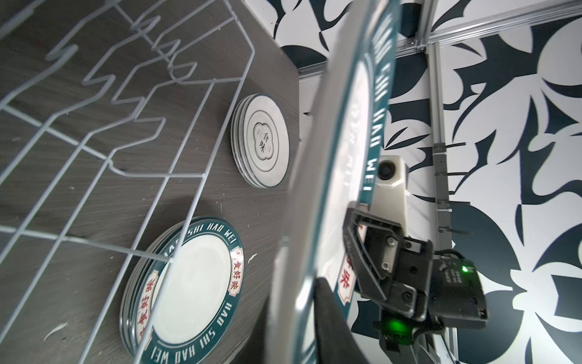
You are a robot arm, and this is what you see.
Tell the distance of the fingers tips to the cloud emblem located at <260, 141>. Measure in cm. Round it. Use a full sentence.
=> The cloud emblem located at <260, 141> is located 41 cm from the end effector's fingertips.
